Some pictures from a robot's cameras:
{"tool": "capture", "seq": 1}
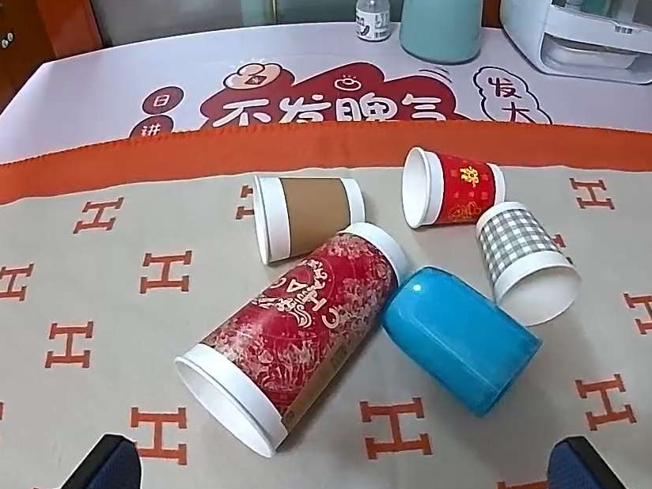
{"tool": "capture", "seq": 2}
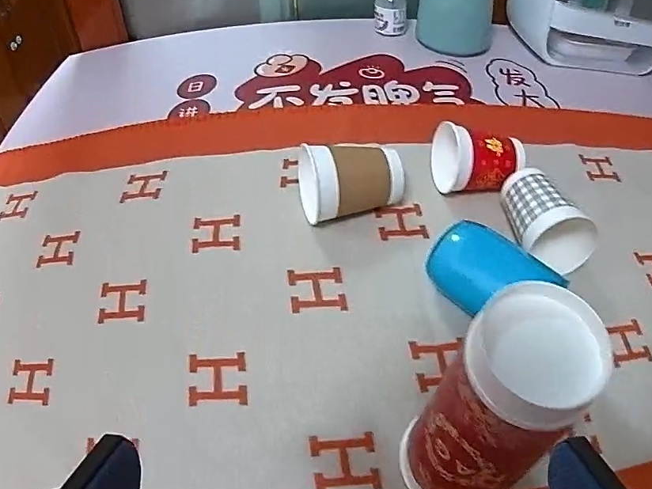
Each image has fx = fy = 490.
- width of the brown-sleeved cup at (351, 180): 7 cm
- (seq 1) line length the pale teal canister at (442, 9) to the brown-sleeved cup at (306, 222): 41 cm
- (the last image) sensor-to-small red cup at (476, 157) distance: 46 cm
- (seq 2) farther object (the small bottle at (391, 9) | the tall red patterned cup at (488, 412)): the small bottle
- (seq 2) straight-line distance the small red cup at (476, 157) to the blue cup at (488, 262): 14 cm
